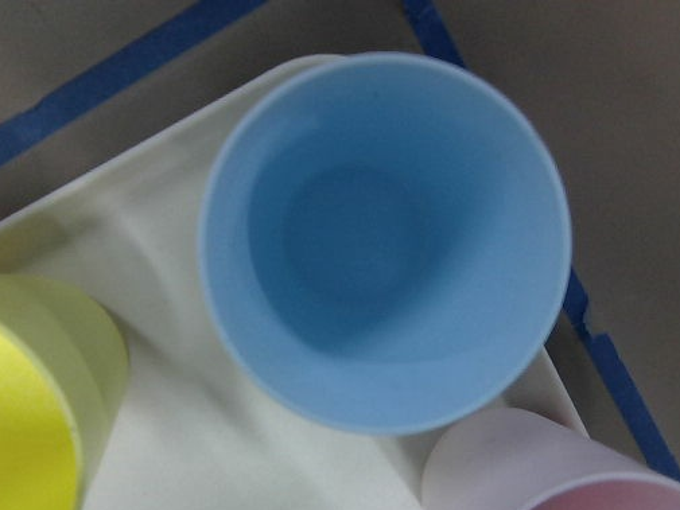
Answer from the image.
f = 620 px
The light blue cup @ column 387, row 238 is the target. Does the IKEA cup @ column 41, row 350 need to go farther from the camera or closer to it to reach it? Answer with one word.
Farther.
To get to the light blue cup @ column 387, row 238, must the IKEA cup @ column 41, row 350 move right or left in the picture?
Right.
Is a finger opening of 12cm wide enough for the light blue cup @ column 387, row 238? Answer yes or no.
Yes.
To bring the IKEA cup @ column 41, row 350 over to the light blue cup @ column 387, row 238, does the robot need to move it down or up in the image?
Up.
